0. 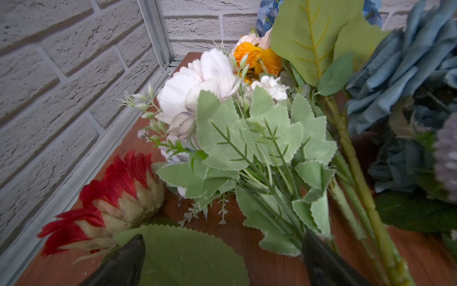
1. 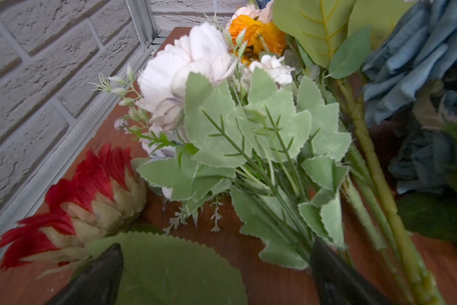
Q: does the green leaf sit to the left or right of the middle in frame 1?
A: Right
